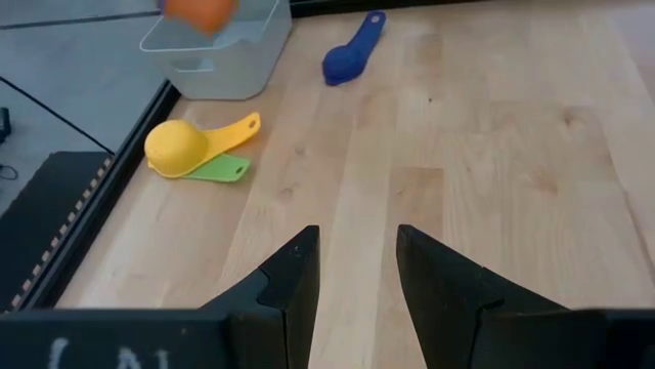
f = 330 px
Left or right: which way must the jaws travel to line up with the handle at [362, 42]?
=> It's right for the handle at [362, 42].
What's the depth of the light grey basket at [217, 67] in this frame?
=> 38.3 centimetres from the camera.
What's the vertical misalignment between the gripper heading and the light grey basket, seen in the wrist cam?
=> A correction of 5.6 centimetres up.
In the picture from the camera on the wrist, what's the up/down difference between the handle at [362, 42] and the gripper's direction line?
=> Go 8.5 centimetres up.
What left-right shift would put the TCP in line with the light grey basket?
=> Just about 14.2 centimetres to the left.
